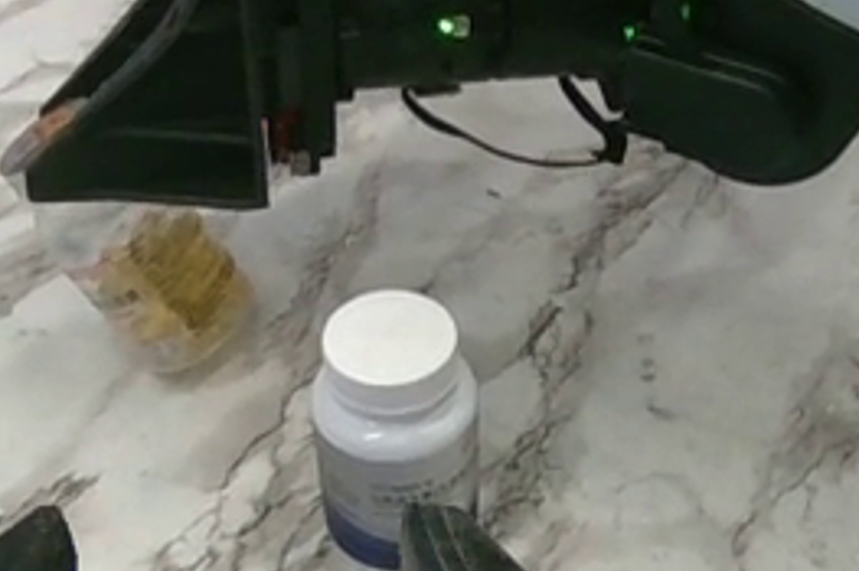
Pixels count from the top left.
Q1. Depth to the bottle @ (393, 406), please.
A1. The bottle @ (393, 406) sits about 14.1in away.

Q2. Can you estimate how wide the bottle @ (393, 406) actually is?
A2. 1.8in, roughly.

